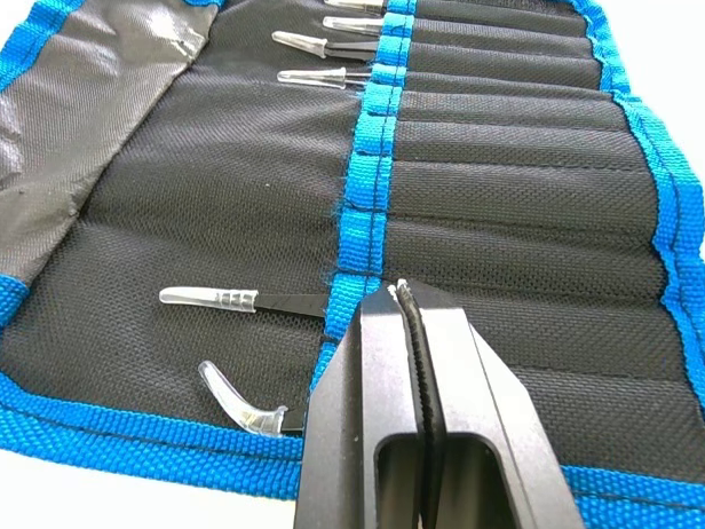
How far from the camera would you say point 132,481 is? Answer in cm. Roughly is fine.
It's roughly 9 centimetres from the lens.
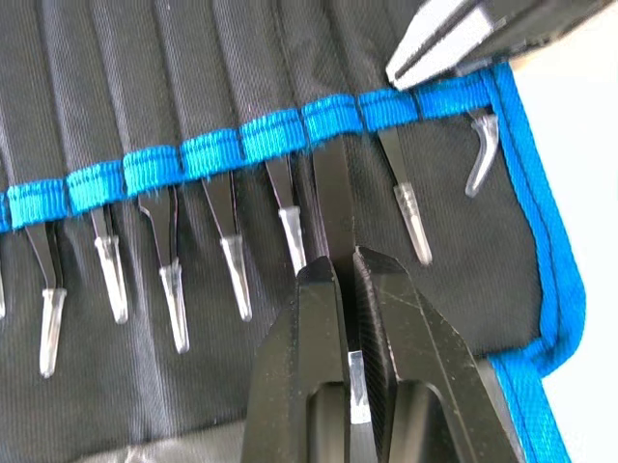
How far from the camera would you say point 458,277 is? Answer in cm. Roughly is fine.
It's roughly 12 centimetres from the lens.
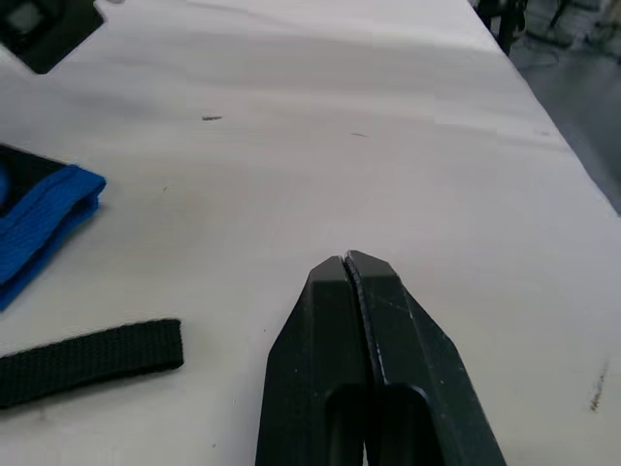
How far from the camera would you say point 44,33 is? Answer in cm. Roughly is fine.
It's roughly 12 centimetres from the lens.
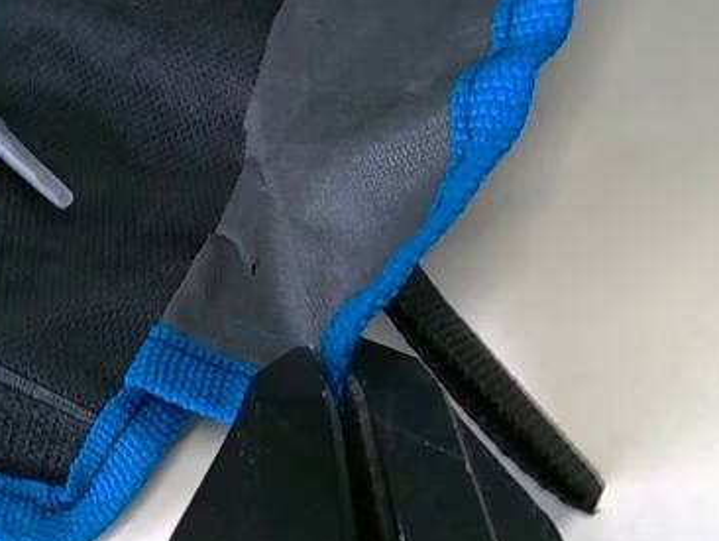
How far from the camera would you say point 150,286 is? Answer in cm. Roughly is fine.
It's roughly 14 centimetres from the lens.
